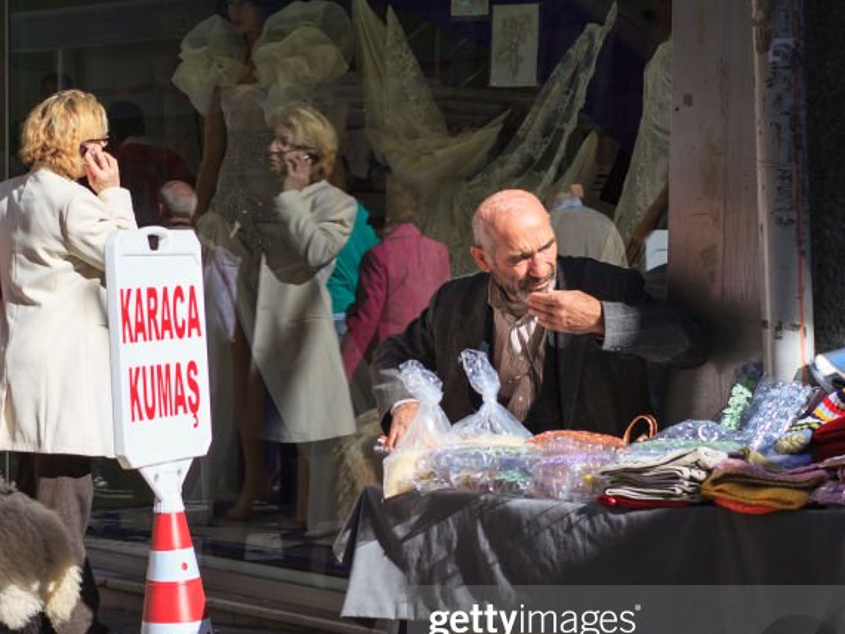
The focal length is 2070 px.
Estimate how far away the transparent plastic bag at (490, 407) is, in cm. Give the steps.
Edges: (482, 351), (482, 440)
True size ≈ 29.6 cm
Apparent size = 440 - 351 = 89 px
Distance from the camera = focal length * true size / apparent size = 2070 * 29.6 / 89 = 688.4 cm
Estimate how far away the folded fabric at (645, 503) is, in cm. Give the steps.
Edges: (597, 498), (694, 504)
True size ≈ 29.2 cm
Apparent size = sqrt((694 - 597)^2 + (504 - 498)^2) = 97 px
Distance from the camera = focal length * true size / apparent size = 2070 * 29.2 / 97 = 623.1 cm
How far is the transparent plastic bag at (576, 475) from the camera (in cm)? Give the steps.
Edges: (535, 464), (612, 463)
True size ≈ 24.1 cm
Apparent size = sqrt((612 - 535)^2 + (464 - 463)^2) = 77 px
Distance from the camera = focal length * true size / apparent size = 2070 * 24.1 / 77 = 647.9 cm
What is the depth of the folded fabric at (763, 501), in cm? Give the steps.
Edges: (704, 493), (809, 501)
True size ≈ 30.2 cm
Apparent size = sqrt((809 - 704)^2 + (501 - 493)^2) = 105 px
Distance from the camera = focal length * true size / apparent size = 2070 * 30.2 / 105 = 595.4 cm
